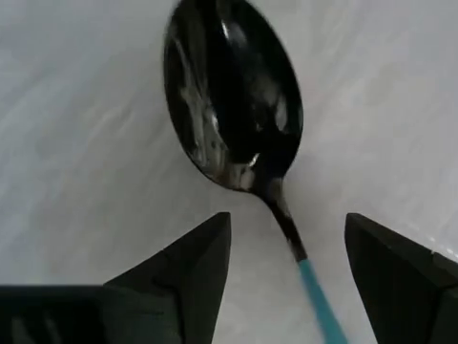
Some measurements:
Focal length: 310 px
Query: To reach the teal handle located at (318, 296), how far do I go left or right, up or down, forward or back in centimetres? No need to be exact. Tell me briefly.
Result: You'd move 2 cm to the right, 4 cm down and 1 cm forward.
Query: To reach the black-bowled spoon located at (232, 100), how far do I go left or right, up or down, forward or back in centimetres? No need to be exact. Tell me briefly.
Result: You'd move 2 cm to the left, 4 cm up and 1 cm forward.
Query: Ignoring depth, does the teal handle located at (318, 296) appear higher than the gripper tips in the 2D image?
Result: No.
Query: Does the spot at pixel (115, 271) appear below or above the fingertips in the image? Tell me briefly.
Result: The spot at pixel (115, 271) appears below the fingertips in the image.
